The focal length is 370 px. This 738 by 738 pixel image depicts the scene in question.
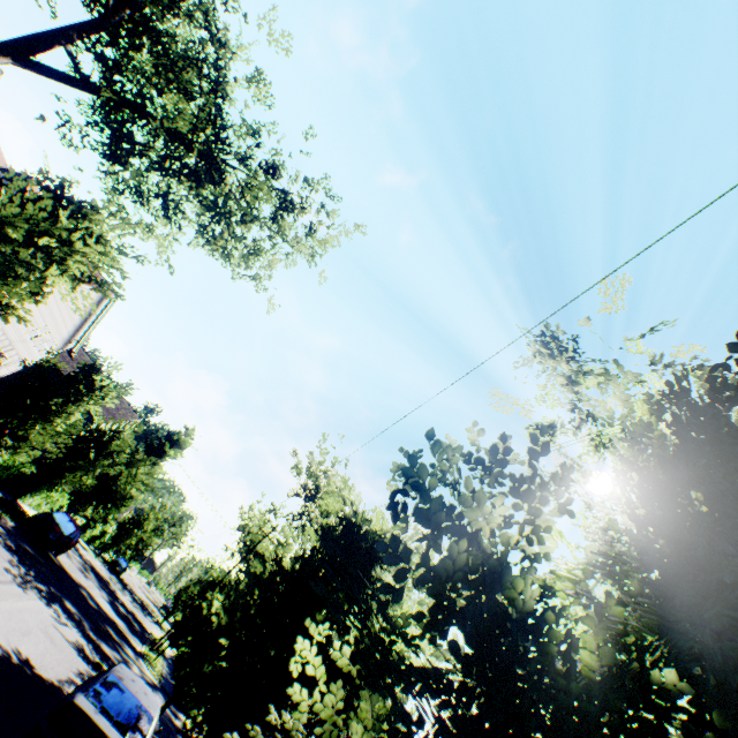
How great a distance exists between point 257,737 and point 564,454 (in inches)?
406

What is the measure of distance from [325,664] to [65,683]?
969 cm

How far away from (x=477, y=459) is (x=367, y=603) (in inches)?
57.9

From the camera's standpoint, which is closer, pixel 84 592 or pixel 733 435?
pixel 733 435

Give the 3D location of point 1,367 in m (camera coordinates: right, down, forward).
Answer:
(-28.77, -0.14, 28.91)

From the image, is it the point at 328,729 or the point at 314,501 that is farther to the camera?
the point at 314,501

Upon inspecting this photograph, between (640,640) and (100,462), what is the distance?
981 inches

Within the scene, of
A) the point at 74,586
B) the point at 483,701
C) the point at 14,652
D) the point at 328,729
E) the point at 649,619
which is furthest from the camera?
the point at 74,586

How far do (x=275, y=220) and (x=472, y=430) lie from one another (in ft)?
55.9

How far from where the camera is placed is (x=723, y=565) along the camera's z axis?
1.49 meters

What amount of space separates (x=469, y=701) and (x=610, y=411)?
45.4 inches

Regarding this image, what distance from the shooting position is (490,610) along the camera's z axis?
4.00 ft

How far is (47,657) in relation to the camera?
10.5 metres

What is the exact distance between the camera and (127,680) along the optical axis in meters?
7.58

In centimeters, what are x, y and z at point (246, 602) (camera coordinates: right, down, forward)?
(-232, 442, 698)

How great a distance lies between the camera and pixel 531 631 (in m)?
1.29

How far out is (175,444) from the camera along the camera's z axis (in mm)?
43375

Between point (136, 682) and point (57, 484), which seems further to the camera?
point (57, 484)

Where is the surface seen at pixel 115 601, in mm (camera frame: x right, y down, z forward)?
(-20428, 18753, 29781)

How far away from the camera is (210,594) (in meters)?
13.6

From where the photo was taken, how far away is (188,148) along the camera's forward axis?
15.3m

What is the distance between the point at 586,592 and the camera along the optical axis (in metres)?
1.20

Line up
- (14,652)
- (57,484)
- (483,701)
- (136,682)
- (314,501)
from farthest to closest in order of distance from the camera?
(314,501) > (57,484) > (14,652) > (136,682) > (483,701)
